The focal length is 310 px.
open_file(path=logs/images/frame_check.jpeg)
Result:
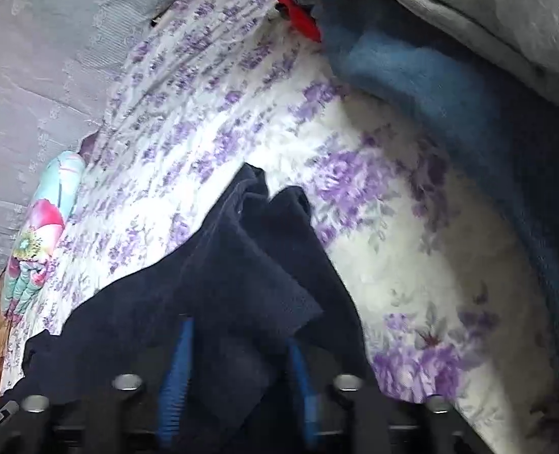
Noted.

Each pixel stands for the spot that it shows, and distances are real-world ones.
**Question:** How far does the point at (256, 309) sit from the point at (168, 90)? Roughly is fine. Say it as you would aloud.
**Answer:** fifty-six centimetres

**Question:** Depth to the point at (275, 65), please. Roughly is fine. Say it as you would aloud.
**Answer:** twenty-nine centimetres

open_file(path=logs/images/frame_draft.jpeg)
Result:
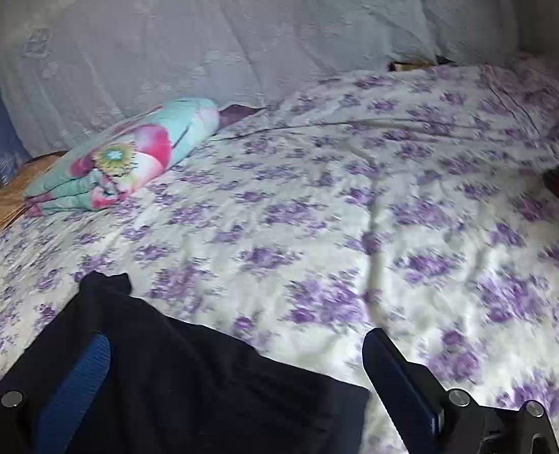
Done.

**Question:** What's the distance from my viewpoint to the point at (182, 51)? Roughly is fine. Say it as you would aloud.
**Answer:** seventy-four centimetres

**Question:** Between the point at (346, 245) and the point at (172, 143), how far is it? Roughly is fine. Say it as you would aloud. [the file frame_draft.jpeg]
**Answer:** forty-nine centimetres

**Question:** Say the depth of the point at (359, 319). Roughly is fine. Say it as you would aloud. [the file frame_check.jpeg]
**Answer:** eleven centimetres

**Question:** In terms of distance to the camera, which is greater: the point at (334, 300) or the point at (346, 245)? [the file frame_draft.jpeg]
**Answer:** the point at (346, 245)

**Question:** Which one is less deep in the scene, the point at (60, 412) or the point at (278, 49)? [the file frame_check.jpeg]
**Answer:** the point at (60, 412)

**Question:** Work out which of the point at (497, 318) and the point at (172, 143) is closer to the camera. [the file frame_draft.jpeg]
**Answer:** the point at (497, 318)

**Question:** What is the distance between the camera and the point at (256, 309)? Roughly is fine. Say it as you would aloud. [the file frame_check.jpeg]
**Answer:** twelve centimetres

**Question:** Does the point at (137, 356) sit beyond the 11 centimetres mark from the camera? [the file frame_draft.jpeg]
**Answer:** yes

